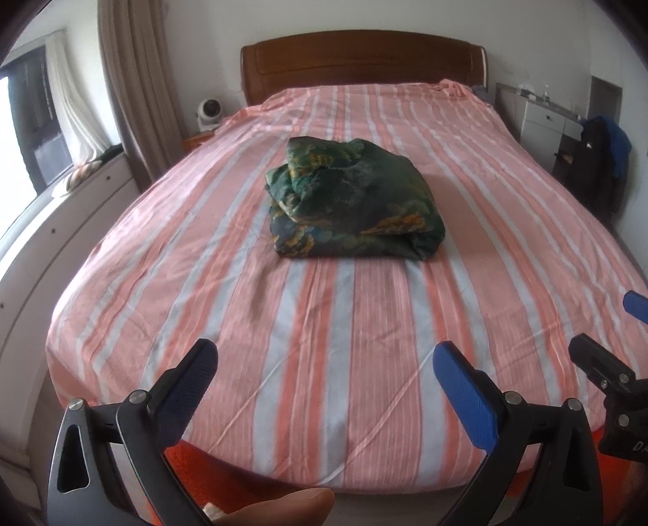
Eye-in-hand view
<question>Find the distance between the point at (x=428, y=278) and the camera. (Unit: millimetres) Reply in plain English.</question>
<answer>That's 394 millimeters.</answer>
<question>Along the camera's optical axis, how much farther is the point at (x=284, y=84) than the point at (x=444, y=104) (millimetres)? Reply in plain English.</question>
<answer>By about 204 millimeters.</answer>
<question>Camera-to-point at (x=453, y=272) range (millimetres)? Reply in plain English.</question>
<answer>The depth is 401 millimeters.</answer>
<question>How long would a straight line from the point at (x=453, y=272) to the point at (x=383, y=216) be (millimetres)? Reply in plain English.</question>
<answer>roughly 163 millimeters</answer>
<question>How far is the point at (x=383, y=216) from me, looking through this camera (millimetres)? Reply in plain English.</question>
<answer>The camera is 365 millimeters from the point at (x=383, y=216).</answer>
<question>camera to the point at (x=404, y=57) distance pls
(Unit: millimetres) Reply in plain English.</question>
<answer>Maybe 1263 millimeters.</answer>
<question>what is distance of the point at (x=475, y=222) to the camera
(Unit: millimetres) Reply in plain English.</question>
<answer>Roughly 498 millimeters.</answer>
